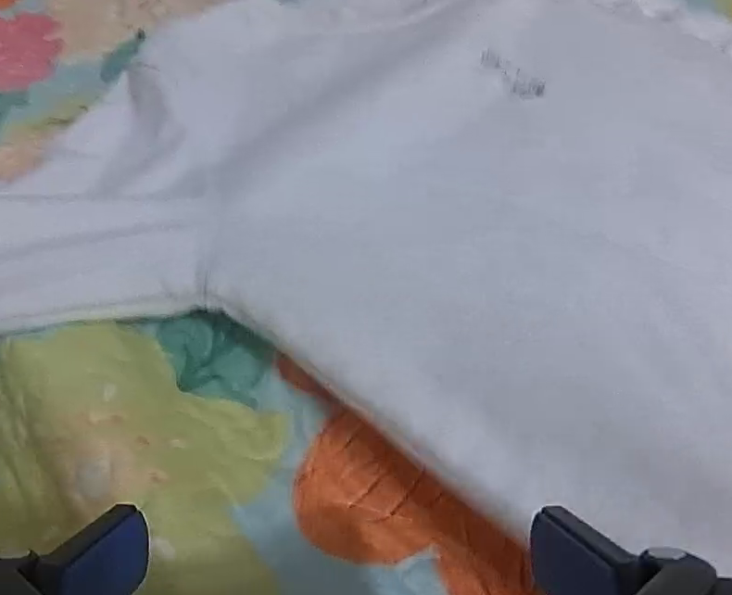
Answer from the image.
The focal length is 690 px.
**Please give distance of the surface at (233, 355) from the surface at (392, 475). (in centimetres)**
roughly 7.5 centimetres

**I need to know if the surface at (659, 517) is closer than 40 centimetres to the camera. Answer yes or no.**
yes

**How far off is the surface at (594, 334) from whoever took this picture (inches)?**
roughly 10.5 inches

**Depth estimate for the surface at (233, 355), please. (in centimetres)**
roughly 25.6 centimetres

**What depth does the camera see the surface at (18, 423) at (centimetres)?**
roughly 22.1 centimetres

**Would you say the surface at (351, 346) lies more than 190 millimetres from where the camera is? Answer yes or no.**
yes

